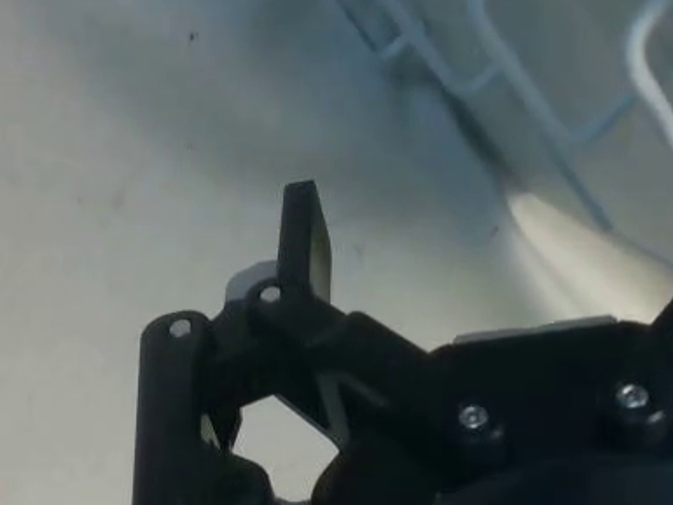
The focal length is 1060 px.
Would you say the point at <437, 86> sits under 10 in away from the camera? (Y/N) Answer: N
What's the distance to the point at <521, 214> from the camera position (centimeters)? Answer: approximately 57.9 cm
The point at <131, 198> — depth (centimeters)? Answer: approximately 51.2 cm
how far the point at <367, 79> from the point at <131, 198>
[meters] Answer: approximately 0.128 m
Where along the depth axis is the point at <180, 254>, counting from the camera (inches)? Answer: approximately 20.9 in
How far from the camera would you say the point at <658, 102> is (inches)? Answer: approximately 9.9 in
